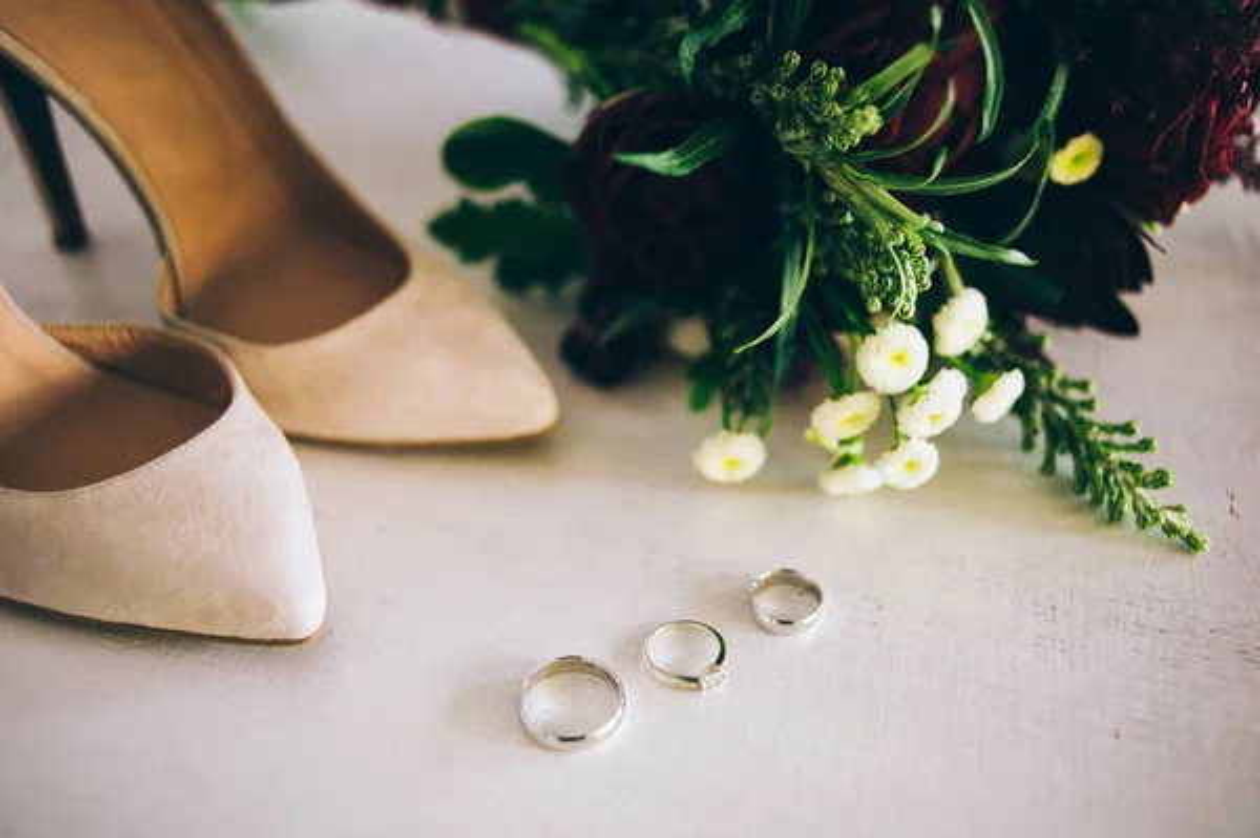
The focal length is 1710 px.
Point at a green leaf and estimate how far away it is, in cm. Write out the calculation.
Position in the image: (792, 271)
Edges: (769, 339), (811, 173)
Apparent span = sqrt((811 - 769)**2 + (339 - 173)**2) = 171 px
True span ~ 3.9 cm
Depth = focal length * true span / apparent span = 1710 * 3.9 / 171 = 39.0 cm
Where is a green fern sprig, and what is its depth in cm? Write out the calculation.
Position in the image: (1090, 444)
Edges: (994, 341), (1193, 551)
Apparent span = sqrt((1193 - 994)**2 + (551 - 341)**2) = 289 px
True span ~ 6.7 cm
Depth = focal length * true span / apparent span = 1710 * 6.7 / 289 = 39.6 cm
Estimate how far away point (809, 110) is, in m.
0.365
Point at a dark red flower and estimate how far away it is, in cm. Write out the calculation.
Position in the image: (664, 206)
Edges: (591, 114), (725, 267)
Apparent span = sqrt((725 - 591)**2 + (267 - 114)**2) = 203 px
True span ~ 4.8 cm
Depth = focal length * true span / apparent span = 1710 * 4.8 / 203 = 40.4 cm
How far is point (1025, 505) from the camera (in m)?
0.403
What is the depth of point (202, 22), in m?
0.458
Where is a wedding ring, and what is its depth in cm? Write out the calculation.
Position in the image: (580, 736)
Edges: (521, 721), (624, 687)
Apparent span = sqrt((624 - 521)**2 + (721 - 687)**2) = 108 px
True span ~ 2.2 cm
Depth = focal length * true span / apparent span = 1710 * 2.2 / 108 = 34.8 cm
